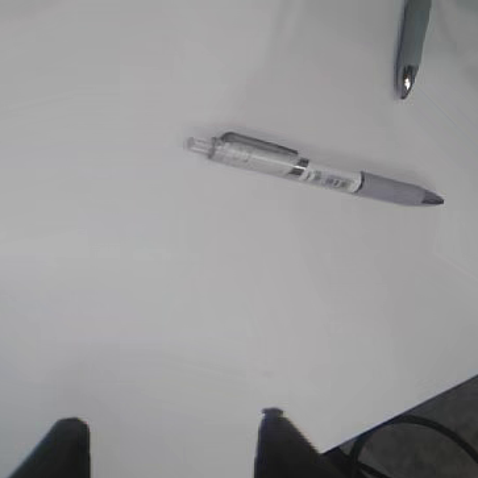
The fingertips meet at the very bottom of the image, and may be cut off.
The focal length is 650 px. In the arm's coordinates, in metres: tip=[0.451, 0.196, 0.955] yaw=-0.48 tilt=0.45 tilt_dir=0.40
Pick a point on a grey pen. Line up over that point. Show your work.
Grey pen: pixel (236, 150)
Spot straight below the gripper: (49, 349)
Gap right in the image: about 0.089 m
Gap up in the image: about 0.097 m
Image right, in the arm's axes = (cos(yaw), sin(yaw)) = (cos(-0.48), sin(-0.48)) = (0.887, -0.462)
Image up, in the arm's axes = (-sin(yaw), cos(yaw)) = (0.462, 0.887)
Move = gap right * image right + gap up * image up = 0.089 * (0.887, -0.462) + 0.097 * (0.462, 0.887) = (0.124, 0.045) m
Target = tip + move = (0.451, 0.196) + (0.124, 0.045) = (0.575, 0.241) m
Length of the move = sqrt(0.124^2 + 0.045^2) = 0.132 m
Lined up already (within 0.02 m)? 0.132 >= 0.02, so no
